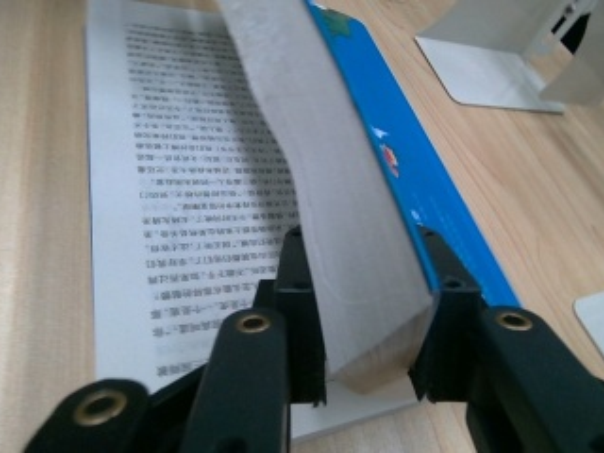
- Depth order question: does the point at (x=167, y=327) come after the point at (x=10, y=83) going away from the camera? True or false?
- false
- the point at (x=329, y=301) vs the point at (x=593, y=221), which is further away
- the point at (x=593, y=221)
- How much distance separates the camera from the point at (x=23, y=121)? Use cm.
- 19.4cm
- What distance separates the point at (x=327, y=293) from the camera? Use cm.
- 8.4cm
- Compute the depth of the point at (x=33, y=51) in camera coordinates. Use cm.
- 22.0cm
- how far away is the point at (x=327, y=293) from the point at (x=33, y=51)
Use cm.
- 22.5cm
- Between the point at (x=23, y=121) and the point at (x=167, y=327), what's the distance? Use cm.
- 12.0cm
